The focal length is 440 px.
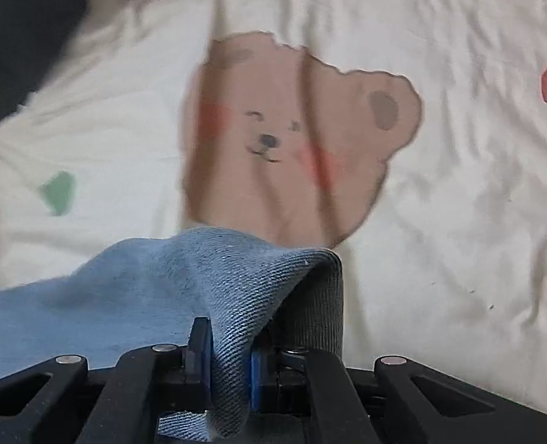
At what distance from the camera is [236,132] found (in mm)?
349

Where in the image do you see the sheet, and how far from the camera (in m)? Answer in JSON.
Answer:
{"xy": [505, 207], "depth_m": 0.256}

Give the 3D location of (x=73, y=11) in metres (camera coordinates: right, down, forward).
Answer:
(-0.241, -0.262, 0.464)

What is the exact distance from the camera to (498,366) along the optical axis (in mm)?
214

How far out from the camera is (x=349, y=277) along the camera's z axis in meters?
0.268

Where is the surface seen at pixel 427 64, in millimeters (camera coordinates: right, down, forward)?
(125, -125, 326)

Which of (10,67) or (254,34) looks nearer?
(254,34)

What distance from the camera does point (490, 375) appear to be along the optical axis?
0.214m

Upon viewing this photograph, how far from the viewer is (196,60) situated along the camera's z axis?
1.329 ft

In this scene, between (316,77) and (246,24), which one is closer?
(316,77)

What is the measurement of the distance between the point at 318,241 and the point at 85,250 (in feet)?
0.634

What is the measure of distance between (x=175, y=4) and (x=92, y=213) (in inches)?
10.99

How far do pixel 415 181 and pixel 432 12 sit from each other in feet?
0.592

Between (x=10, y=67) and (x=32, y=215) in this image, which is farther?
(x=10, y=67)

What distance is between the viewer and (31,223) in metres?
0.385

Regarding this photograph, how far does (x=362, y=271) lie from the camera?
0.268 metres

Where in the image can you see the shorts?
[141, 290]

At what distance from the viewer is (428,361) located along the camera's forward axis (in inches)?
9.07
